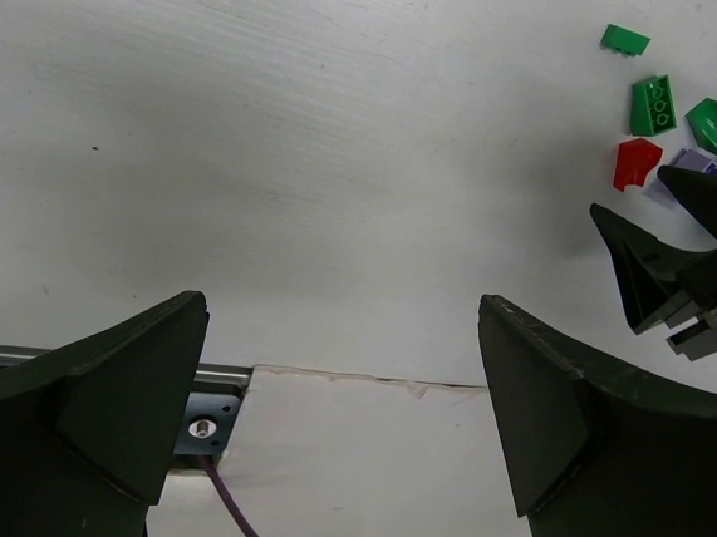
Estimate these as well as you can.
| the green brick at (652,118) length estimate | 3.2 centimetres |
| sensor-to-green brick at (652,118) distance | 29.0 centimetres |
